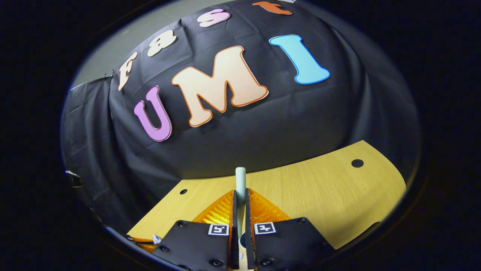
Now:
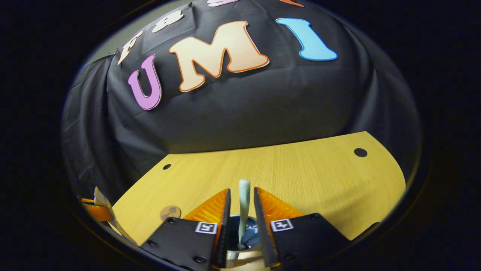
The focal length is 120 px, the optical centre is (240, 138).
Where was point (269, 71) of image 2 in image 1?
[269, 102]
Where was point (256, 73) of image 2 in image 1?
[258, 105]
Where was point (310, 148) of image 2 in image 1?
[312, 165]
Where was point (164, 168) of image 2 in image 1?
[180, 192]
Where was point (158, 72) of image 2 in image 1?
[165, 105]
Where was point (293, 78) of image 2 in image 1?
[291, 106]
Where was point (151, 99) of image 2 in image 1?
[162, 132]
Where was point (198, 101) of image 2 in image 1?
[208, 134]
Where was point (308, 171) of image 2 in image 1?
[311, 188]
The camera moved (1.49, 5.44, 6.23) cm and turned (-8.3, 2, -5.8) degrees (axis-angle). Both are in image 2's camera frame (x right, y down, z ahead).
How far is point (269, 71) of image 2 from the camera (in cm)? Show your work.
Match in image 1: (269, 102)
Lens distortion: too large to triangulate
Depth by eye ≈ 34.2 cm
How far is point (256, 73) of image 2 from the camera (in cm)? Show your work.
Match in image 1: (258, 105)
Lens distortion: too large to triangulate
Depth by eye ≈ 35.4 cm
